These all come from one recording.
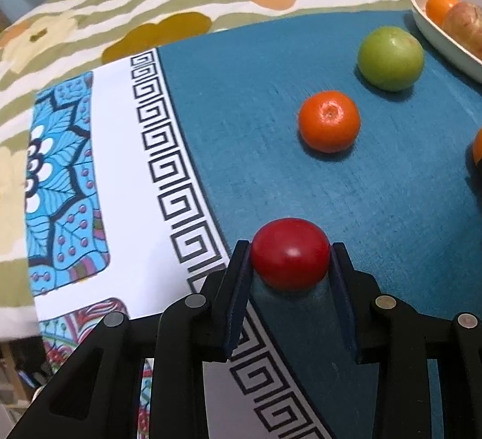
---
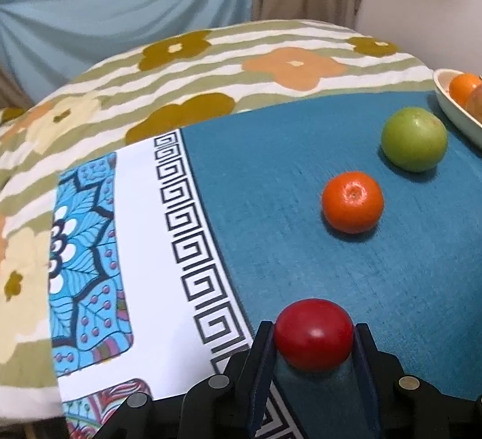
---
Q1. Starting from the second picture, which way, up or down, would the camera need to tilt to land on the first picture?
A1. down

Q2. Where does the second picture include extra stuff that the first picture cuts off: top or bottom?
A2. top

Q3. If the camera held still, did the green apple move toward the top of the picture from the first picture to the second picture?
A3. no

